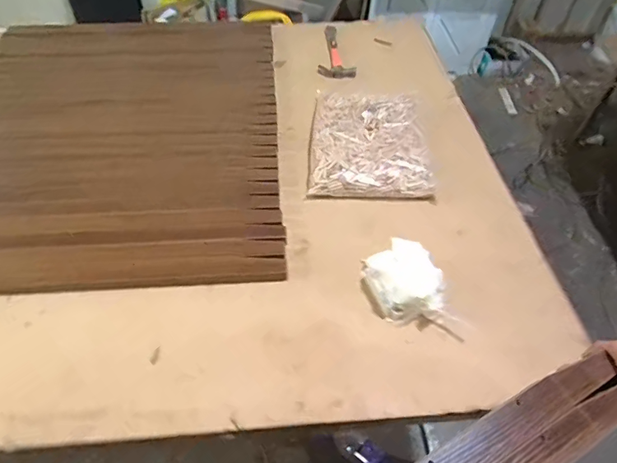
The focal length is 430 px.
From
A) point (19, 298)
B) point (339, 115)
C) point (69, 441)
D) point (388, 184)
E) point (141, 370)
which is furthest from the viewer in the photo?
point (339, 115)

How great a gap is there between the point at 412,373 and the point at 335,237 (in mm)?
296

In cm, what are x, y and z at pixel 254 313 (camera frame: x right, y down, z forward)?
(-9.4, 14.1, 73.4)

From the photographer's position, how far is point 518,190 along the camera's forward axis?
2480mm

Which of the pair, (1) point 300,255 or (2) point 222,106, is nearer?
(1) point 300,255

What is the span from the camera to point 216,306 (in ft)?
2.419

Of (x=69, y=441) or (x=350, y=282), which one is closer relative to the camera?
(x=69, y=441)

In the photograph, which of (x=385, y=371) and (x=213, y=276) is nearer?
(x=385, y=371)

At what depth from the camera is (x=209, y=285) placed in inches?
30.13

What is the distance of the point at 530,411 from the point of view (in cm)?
48.9

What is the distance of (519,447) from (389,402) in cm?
20.2

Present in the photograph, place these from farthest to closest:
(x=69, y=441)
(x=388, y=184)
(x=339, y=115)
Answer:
(x=339, y=115) > (x=388, y=184) > (x=69, y=441)

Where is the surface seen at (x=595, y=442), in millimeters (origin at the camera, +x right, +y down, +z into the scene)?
(319, 235, 477)

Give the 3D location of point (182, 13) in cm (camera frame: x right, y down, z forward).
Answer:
(-74.9, -130.2, 253.3)

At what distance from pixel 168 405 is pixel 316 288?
1.003 ft

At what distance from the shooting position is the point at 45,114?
3.452 feet

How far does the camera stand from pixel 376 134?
100.2 centimetres

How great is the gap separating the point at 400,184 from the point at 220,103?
50.7 centimetres

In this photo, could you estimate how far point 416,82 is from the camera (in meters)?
1.344

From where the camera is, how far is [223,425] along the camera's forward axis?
614 millimetres

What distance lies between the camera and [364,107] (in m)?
1.035

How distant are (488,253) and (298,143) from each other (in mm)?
484
